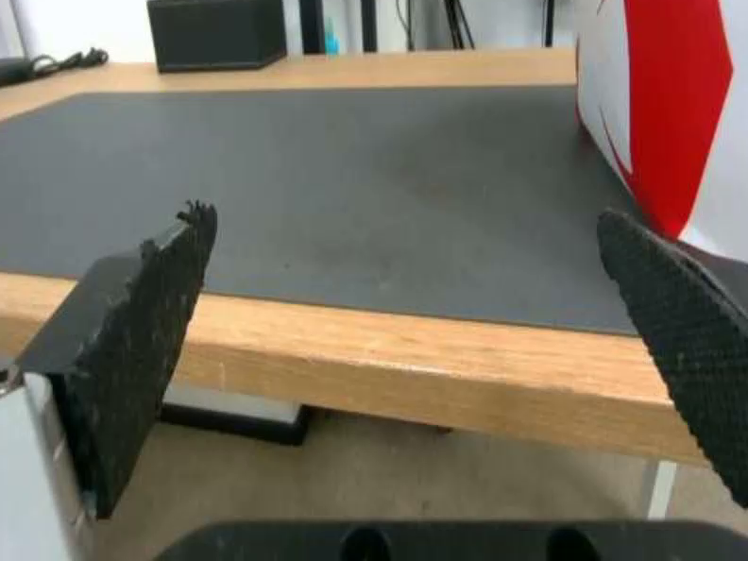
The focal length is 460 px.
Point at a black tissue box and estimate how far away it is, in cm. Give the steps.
Position in the image: (229, 30)
Opposite edges: (152, 37), (284, 25)
Size in the image = √((284 - 152)² + (37 - 25)²) = 133 px
Actual size ≈ 22.9 cm
Distance = focal length × actual size / size in the image = 460 × 22.9 / 133 = 79.2 cm
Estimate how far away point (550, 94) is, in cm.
51.8
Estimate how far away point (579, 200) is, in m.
0.325
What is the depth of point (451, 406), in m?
0.230
